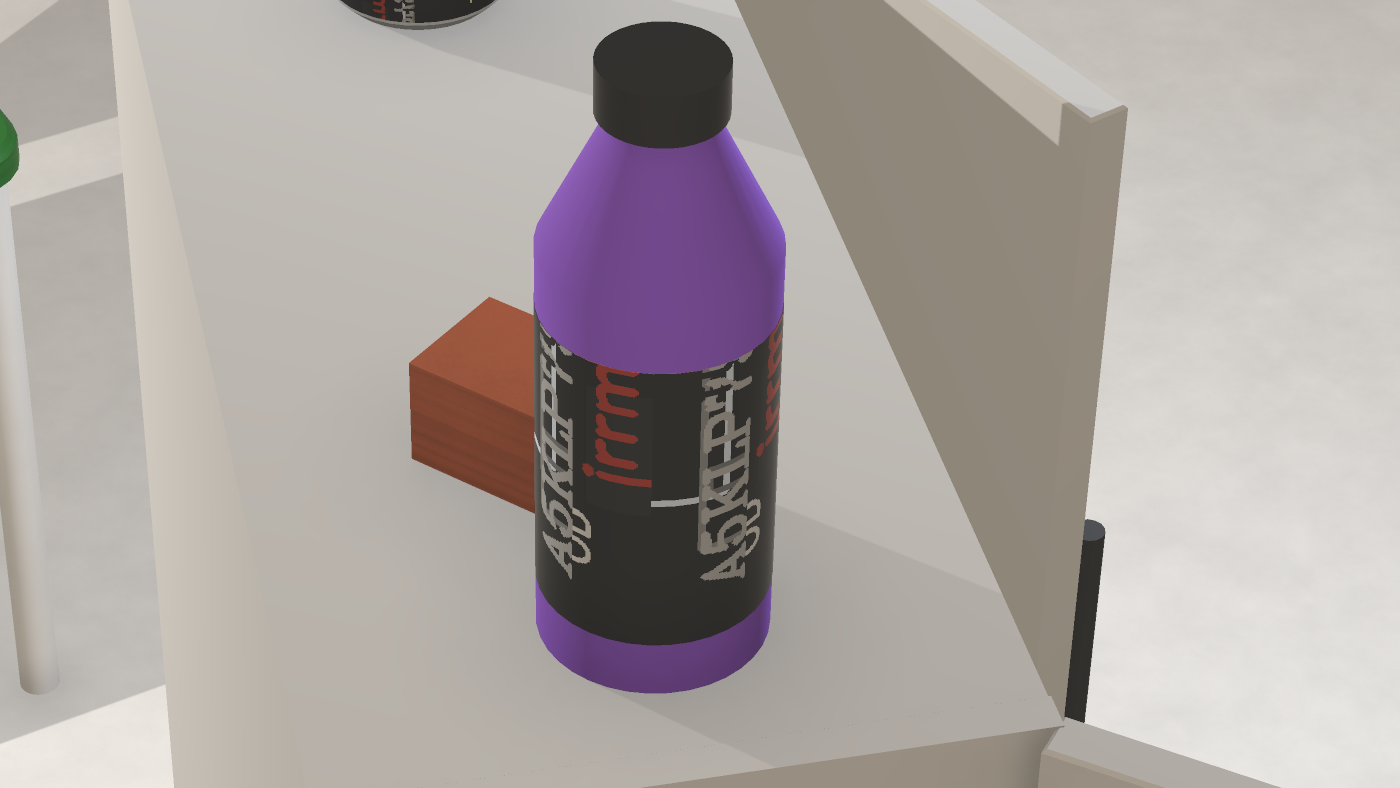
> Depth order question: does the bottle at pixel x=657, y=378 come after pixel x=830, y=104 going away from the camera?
No.
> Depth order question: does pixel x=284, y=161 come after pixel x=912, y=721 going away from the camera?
Yes.
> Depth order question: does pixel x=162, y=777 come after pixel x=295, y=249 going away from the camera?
Yes.
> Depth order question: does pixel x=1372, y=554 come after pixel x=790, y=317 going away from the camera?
Yes.
